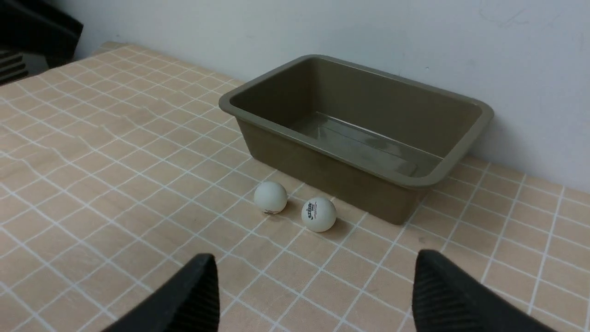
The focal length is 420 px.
the plain ball @ (271, 192)_width (metres):
0.040
the plain ball @ (271, 192) depth value (metres):
0.487
